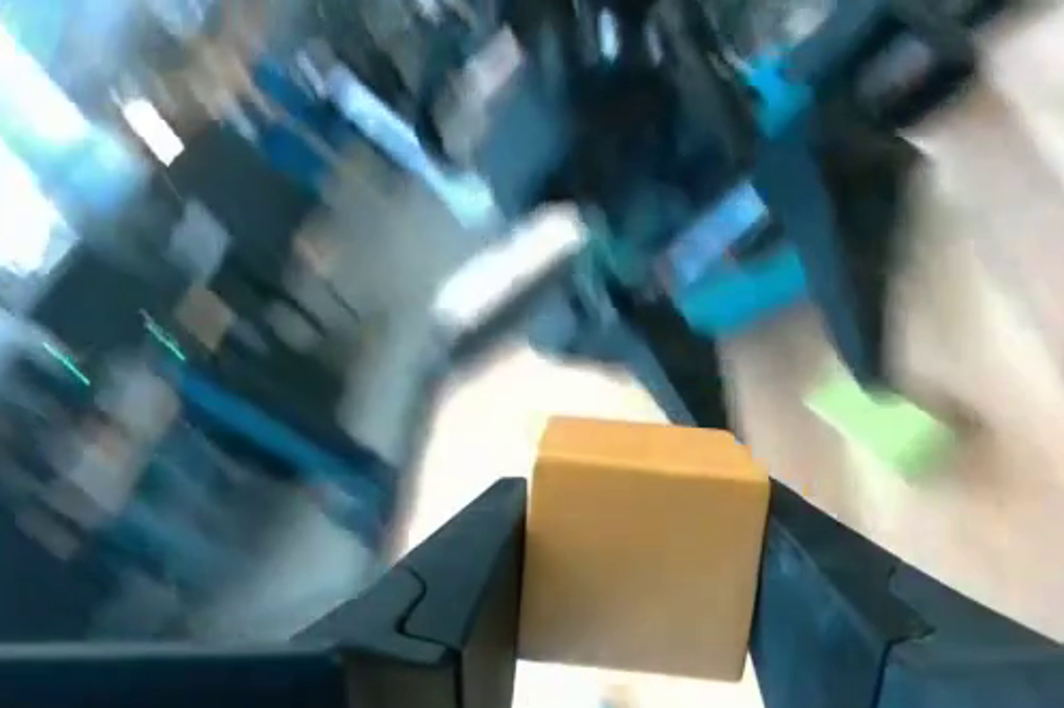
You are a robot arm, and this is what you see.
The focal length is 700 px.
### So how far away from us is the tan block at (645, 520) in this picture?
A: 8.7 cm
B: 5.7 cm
A: 8.7 cm

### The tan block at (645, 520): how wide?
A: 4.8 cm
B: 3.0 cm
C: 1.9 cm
B: 3.0 cm

